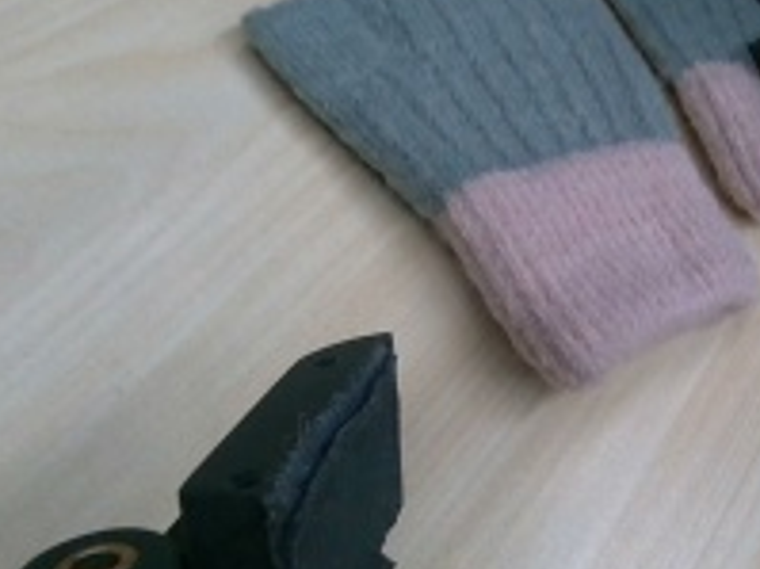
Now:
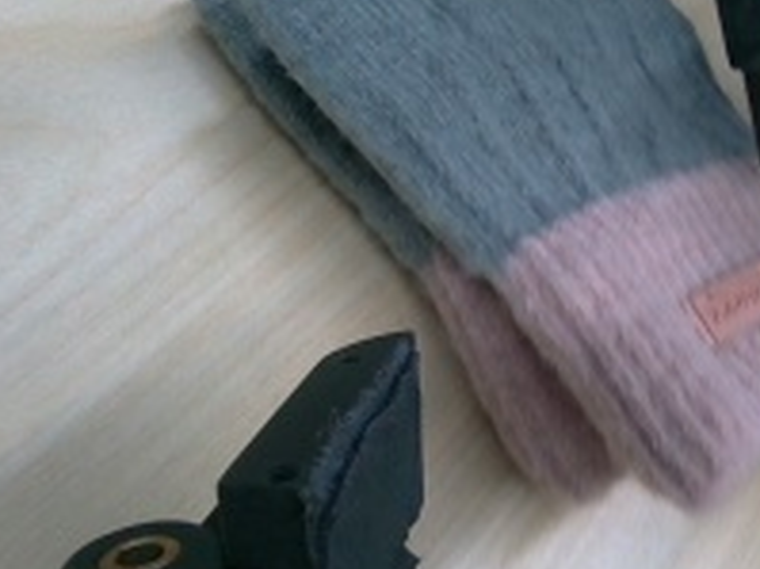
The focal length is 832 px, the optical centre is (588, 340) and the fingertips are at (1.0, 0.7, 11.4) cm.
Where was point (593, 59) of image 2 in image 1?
[533, 62]
